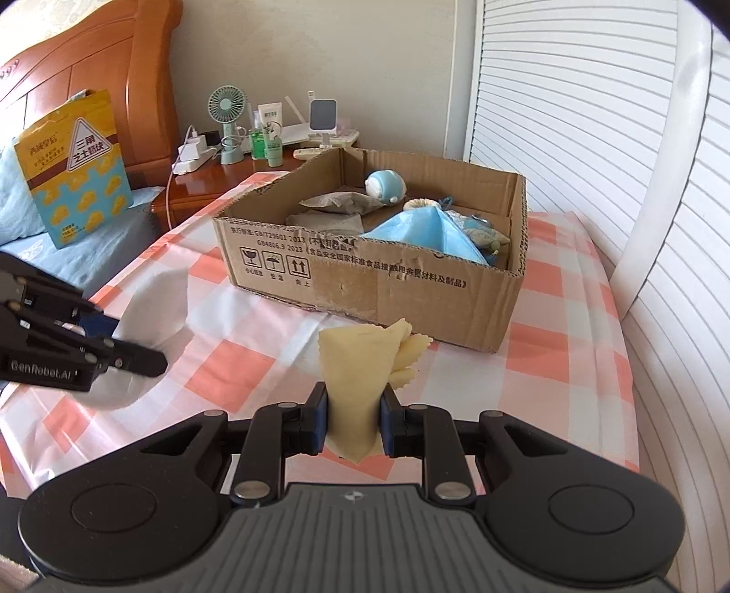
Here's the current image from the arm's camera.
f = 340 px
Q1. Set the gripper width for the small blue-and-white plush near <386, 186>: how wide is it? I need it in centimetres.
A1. 4.9 cm, roughly.

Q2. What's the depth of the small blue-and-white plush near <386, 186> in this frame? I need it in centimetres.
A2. The depth is 37.7 cm.

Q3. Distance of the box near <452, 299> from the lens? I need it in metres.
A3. Approximately 0.223 m.

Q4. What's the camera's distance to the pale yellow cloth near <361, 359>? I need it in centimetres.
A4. The depth is 14.3 cm.

